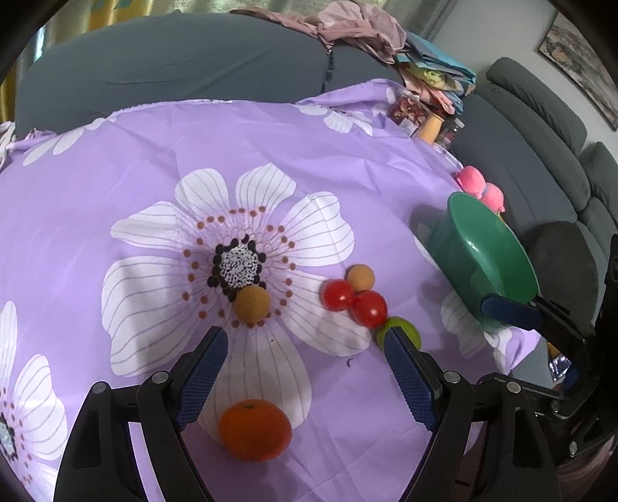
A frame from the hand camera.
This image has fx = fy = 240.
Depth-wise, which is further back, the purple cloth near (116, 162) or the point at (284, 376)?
the purple cloth near (116, 162)

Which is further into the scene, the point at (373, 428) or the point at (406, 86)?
the point at (406, 86)

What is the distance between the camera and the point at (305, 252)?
~8.3 inches

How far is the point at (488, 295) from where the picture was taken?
~5.4 inches

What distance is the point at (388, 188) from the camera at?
~13.4 inches

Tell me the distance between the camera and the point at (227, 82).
~14.2 inches

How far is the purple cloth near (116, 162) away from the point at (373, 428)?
~14.7 inches

